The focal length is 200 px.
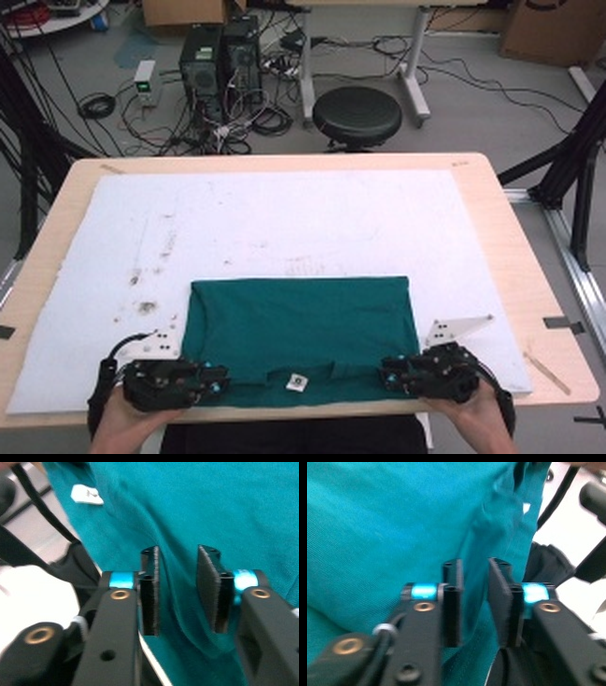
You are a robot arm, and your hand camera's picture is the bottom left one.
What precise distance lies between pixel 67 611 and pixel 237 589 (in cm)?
22.9

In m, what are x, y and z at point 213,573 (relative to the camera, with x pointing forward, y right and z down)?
(0.088, 0.028, 0.000)

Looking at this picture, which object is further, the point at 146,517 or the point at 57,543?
the point at 57,543

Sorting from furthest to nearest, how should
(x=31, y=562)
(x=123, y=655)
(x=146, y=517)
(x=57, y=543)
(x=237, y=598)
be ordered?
(x=57, y=543), (x=31, y=562), (x=146, y=517), (x=237, y=598), (x=123, y=655)

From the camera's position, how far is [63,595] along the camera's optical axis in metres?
0.28

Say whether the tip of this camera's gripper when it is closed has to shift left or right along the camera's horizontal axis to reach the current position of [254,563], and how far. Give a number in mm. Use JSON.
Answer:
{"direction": "right", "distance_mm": 56}

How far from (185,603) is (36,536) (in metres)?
1.43

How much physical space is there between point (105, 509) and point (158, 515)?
0.06 m

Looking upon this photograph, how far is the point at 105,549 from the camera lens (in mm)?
191

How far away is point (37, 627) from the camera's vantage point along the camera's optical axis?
0.06m

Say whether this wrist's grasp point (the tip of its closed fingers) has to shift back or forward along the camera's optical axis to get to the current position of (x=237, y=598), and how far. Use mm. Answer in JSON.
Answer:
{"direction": "back", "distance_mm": 29}

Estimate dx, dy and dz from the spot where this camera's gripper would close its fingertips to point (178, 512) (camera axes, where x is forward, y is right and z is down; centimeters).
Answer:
(5.6, 0.8, -5.7)

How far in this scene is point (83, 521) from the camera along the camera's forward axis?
0.684 ft

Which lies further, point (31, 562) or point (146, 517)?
point (31, 562)

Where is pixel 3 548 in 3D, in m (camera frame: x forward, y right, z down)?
(0.415, -0.287, -0.051)

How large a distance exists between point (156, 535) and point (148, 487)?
0.05 meters

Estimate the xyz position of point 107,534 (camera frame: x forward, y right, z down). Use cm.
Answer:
(19.6, -4.0, -3.8)

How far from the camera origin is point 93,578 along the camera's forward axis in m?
0.32

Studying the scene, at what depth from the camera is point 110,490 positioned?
0.640ft

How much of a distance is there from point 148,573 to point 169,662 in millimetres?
82

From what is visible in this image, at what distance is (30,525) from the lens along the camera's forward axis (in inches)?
55.28

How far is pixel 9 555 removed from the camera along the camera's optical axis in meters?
0.43

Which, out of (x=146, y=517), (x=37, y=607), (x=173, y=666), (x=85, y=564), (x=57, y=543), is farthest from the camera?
(x=57, y=543)

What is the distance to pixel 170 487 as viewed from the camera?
17.9 centimetres

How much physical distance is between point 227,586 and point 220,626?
20 mm

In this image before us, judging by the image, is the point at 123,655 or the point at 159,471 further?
the point at 159,471

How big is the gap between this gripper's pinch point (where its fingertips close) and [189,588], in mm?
30
